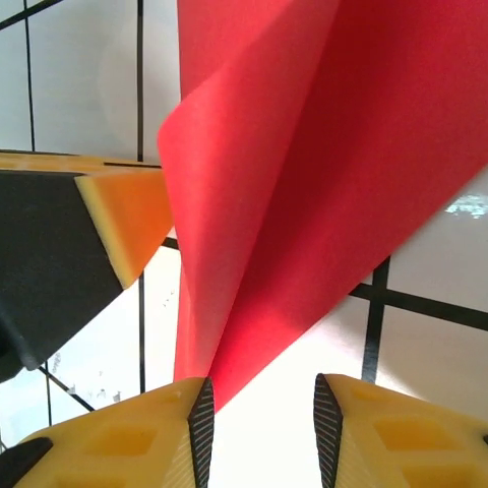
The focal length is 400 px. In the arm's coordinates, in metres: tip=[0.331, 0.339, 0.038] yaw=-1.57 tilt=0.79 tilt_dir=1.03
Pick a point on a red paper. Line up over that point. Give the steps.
Red paper: pixel (331, 121)
Where the gripper would land: (322, 364)
Error right in the image: about 0.010 m
Error up in the image: about 0.063 m
Image right, in the arm's axes = (cos(yaw), sin(yaw)) = (cos(-1.57), sin(-1.57)) = (0.001, -1.000)
Image up, in the arm's axes = (-sin(yaw), cos(yaw)) = (1.000, 0.001)
Move = error right * image right + error up * image up = 0.010 * (0.001, -1.000) + 0.063 * (1.000, 0.001) = (0.063, -0.010) m
Target = tip + move = (0.331, 0.339) + (0.063, -0.010) = (0.394, 0.329) m
Distance to move = sqrt(0.063^2 + (-0.010)^2) = 0.064 m
Lined up before the move (within 0.02 m)? 0.064 >= 0.02, so no
